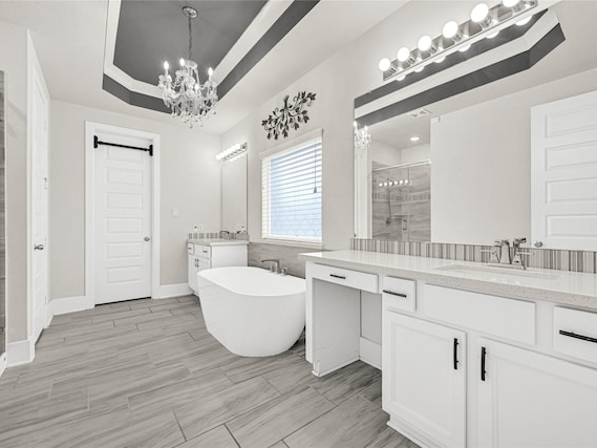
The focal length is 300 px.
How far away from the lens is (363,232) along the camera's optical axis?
2.32m

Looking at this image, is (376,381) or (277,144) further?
(277,144)

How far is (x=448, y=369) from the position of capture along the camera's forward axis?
4.09ft

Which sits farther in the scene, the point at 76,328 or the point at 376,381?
the point at 76,328

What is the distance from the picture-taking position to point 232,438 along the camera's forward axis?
1474mm

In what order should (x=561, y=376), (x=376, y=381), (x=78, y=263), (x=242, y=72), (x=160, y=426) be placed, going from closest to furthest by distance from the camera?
(x=561, y=376) → (x=160, y=426) → (x=376, y=381) → (x=242, y=72) → (x=78, y=263)

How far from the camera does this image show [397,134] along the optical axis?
82.2 inches

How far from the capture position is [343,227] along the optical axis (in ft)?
8.22

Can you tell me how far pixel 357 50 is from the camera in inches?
93.2

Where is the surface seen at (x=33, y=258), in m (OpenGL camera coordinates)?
(-2.20, -0.29, -2.50)

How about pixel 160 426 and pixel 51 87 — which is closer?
pixel 160 426

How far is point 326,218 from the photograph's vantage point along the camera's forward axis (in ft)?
8.82

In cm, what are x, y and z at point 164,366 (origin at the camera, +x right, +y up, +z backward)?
(-100, -107, -224)

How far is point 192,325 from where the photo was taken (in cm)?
311

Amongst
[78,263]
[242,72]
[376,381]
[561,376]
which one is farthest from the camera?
[78,263]

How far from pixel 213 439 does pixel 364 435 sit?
75 centimetres

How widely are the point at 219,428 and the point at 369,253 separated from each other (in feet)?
4.58

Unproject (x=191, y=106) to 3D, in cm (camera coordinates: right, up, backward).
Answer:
(-91, 100, -255)

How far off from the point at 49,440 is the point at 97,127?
351 cm

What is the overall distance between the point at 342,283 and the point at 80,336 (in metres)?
2.68

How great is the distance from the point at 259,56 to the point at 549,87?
2.20 meters

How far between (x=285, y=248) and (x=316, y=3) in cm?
214

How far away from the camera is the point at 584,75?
50.4 inches
